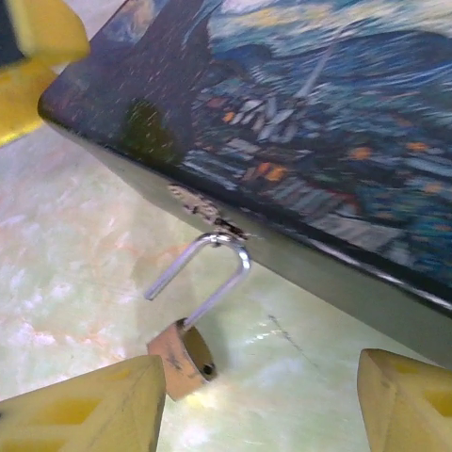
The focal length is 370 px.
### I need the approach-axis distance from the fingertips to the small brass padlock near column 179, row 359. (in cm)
5.3 centimetres

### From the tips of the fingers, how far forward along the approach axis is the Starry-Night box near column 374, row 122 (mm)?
31 millimetres

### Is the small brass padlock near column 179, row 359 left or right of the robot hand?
left

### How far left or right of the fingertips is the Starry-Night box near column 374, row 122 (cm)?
right by 3.0 centimetres

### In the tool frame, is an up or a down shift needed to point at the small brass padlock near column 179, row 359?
down

